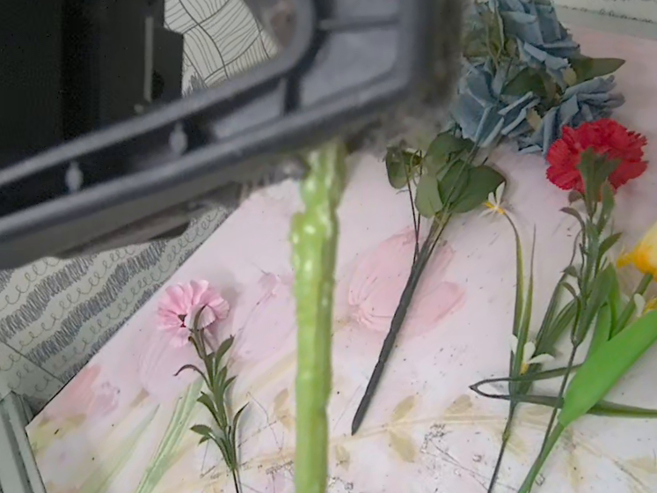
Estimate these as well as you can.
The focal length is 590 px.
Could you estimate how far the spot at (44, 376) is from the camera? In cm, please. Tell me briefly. Measured from the camera, the spot at (44, 376) is 69.8 centimeters away.
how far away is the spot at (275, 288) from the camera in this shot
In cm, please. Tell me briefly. The depth of the spot at (275, 288) is 60.3 centimeters.
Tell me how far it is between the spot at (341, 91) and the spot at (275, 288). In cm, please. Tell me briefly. The spot at (275, 288) lies at a distance from the spot at (341, 91) of about 54.2 centimeters.
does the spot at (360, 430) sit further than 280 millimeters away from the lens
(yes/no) yes
